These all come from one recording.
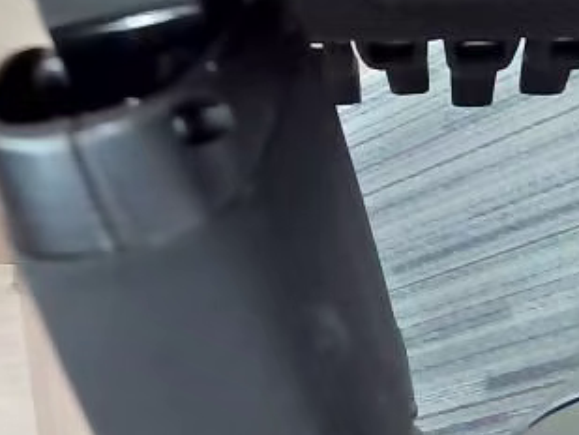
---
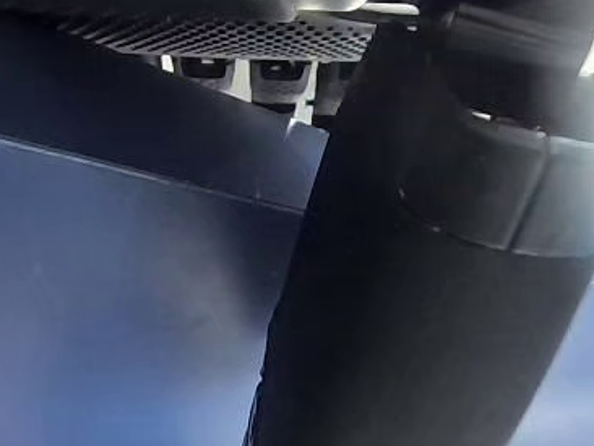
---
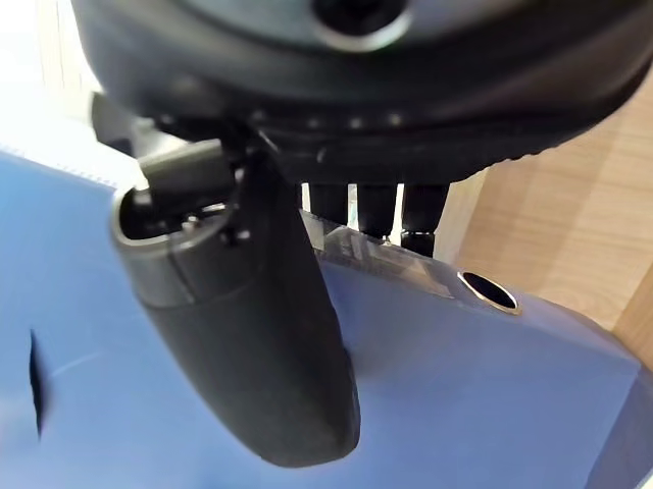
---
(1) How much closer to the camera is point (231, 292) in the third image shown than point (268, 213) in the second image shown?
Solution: 2.4 centimeters
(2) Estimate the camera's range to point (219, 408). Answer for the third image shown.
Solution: 6.7 centimeters
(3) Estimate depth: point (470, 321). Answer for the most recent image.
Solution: 11.4 centimeters
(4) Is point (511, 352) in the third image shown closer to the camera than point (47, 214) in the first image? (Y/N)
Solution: N
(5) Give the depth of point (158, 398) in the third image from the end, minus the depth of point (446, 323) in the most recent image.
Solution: -5.5 centimeters
